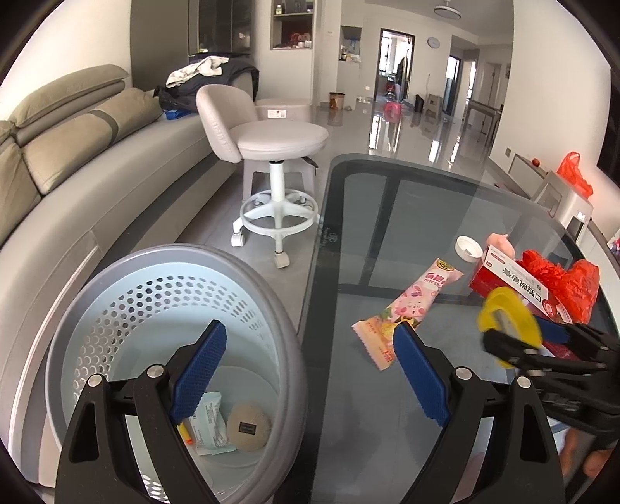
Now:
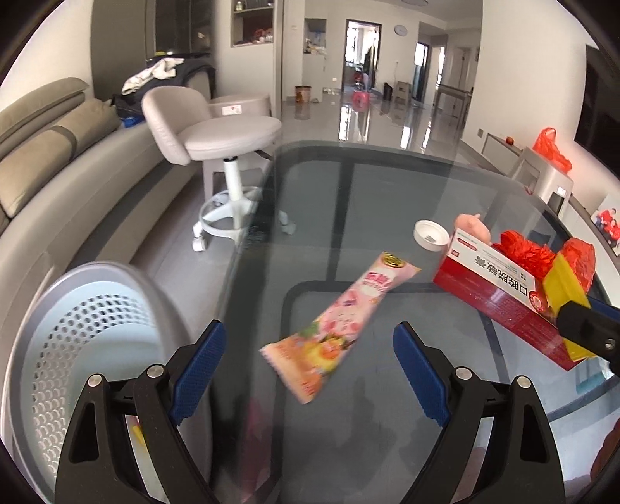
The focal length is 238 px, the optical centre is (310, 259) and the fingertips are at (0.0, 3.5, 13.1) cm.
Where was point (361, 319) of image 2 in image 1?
[425, 306]
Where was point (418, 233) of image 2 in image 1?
[459, 246]
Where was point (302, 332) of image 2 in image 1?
[380, 314]
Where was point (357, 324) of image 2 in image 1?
[423, 309]
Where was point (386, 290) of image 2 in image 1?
[441, 286]
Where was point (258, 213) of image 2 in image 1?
[329, 216]
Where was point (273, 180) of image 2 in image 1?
[327, 188]
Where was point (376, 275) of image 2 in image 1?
[434, 275]
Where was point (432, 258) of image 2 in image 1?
[469, 267]
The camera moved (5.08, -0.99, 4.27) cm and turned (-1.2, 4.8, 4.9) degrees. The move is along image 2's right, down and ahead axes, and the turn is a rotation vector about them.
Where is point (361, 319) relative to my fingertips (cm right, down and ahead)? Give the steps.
In image 1: (425, 306)
Lens distortion: too large to triangulate
Depth by eye ~ 14.2 cm
Right of the camera ~ 3.2 cm
Down from the camera ~ 3.7 cm
From the fingertips = (right, down, depth) - fingertips = (3.2, 3.7, 14.2) - (0.0, 3.5, 13.1) = (3.2, 0.2, 1.1) cm
Between the fingers? maybe
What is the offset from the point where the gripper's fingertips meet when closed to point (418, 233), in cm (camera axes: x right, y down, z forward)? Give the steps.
In image 1: (459, 246)
Lens distortion: too large to triangulate
Depth by eye ~ 22.9 cm
Right of the camera ~ 11.3 cm
Down from the camera ~ -2.7 cm
From the fingertips = (right, down, depth) - fingertips = (11.3, -2.7, 22.9) - (0.0, 3.5, 13.1) = (11.3, -6.2, 9.8) cm
Between the fingers? no
